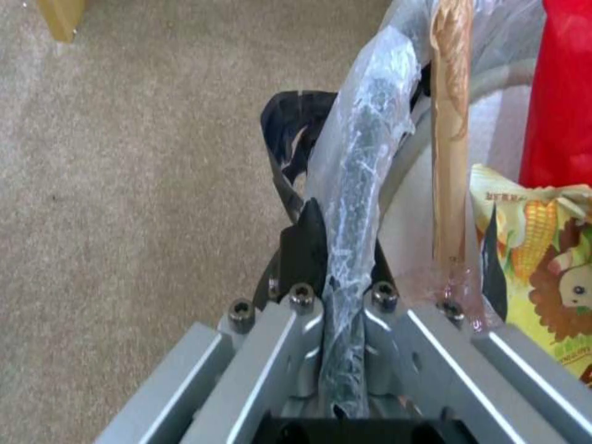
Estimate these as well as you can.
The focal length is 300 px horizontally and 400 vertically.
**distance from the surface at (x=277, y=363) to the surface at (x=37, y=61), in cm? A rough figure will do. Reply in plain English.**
Straight-line distance, the surface at (x=277, y=363) to the surface at (x=37, y=61): 62 cm.

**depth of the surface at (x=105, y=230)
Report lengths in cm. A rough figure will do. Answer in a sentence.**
The depth of the surface at (x=105, y=230) is 42 cm.

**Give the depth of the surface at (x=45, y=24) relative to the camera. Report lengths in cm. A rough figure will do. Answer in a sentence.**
The distance between the camera and the surface at (x=45, y=24) comes out to 51 cm.

